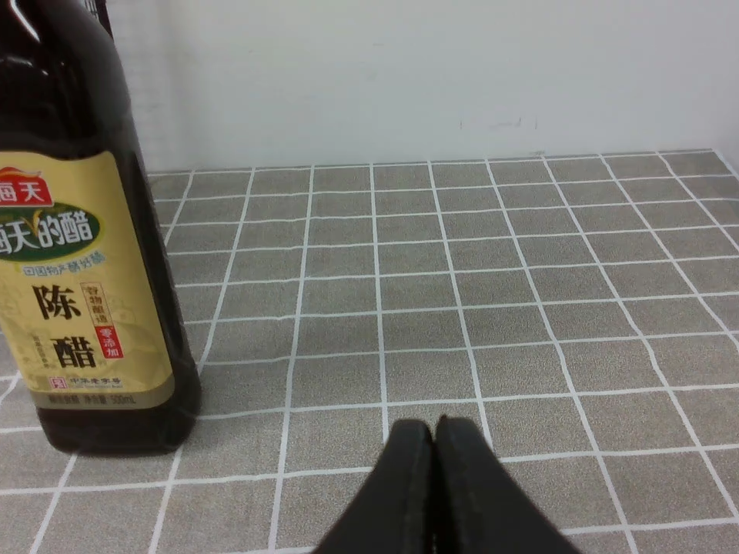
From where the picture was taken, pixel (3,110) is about 226 millimetres away.
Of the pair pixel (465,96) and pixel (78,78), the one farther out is pixel (465,96).
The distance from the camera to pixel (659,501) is 292 millimetres.
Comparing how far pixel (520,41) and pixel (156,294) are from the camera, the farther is pixel (520,41).
